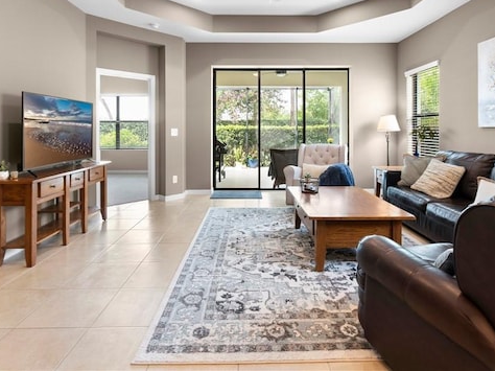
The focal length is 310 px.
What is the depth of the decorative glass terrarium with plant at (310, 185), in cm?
350.4
